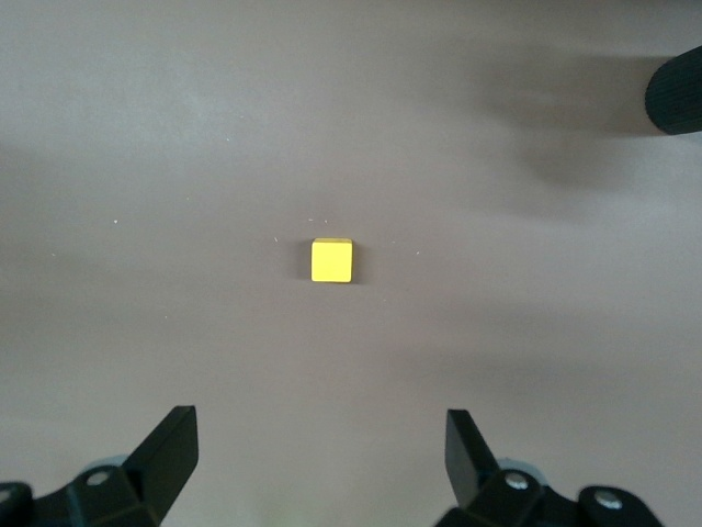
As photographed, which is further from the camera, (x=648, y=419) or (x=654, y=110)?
(x=648, y=419)

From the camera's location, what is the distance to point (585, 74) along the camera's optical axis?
0.533 m

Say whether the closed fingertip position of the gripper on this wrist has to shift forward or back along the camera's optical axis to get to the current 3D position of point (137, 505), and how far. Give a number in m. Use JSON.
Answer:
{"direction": "back", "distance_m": 0.062}

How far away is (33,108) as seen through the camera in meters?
0.547

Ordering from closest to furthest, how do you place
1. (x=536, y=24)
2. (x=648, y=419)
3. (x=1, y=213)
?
(x=536, y=24) < (x=1, y=213) < (x=648, y=419)

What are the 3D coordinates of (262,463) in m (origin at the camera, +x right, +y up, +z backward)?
(-0.138, -0.300, -0.638)

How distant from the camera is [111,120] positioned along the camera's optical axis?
54.9cm

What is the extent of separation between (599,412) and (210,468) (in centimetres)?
58.7

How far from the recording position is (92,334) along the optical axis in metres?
0.603

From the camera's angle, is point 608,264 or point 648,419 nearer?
point 608,264

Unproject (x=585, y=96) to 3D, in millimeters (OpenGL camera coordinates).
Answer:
(296, 216, -538)

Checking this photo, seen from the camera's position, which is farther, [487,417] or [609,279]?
[487,417]

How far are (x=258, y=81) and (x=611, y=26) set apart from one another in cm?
44.7

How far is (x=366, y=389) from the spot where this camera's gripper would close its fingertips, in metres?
0.467

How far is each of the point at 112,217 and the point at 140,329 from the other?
0.528 ft

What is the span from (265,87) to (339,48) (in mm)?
105

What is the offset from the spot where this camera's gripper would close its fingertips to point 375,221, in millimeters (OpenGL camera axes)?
(40, 119, -407)

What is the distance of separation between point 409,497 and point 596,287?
1.363 feet

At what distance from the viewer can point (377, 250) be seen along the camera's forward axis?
0.578 meters

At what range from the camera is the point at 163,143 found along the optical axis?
1.818 ft

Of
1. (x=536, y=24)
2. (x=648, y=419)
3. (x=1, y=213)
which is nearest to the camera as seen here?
(x=536, y=24)

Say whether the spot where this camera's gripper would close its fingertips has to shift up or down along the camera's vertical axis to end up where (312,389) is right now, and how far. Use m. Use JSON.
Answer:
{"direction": "down", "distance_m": 0.120}

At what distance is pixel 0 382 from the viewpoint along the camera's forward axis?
0.617 m

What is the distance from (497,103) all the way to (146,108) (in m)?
0.453

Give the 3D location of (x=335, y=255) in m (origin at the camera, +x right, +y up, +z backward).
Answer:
(-0.023, 0.012, -0.530)

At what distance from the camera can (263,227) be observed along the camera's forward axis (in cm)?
57.4

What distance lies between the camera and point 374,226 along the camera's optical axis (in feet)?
1.877
